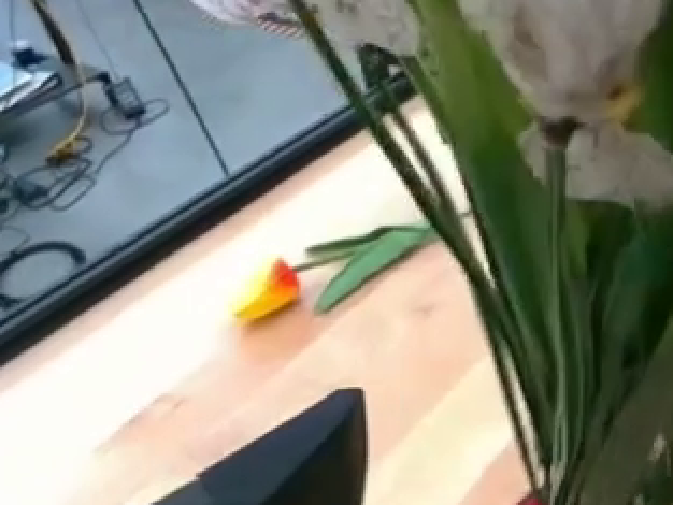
[request] How far away from the viewer does the point at column 155, row 248 sit?
[reply] 537 mm.
[request] How far away from the viewer does the point at column 72, row 119 sit?
[reply] 3290 mm.
[request] How far away from the viewer does the point at column 276, row 125 sit?
[reply] 2787 mm.
[request] How far away from the viewer does the point at column 353, row 308 sit?
[reply] 448 mm.
[request] How far away from the viewer does the point at column 123, row 267 sit?
[reply] 525 mm.
[request] How far away from the viewer does the point at column 132, row 448 sit?
[reply] 397 mm.
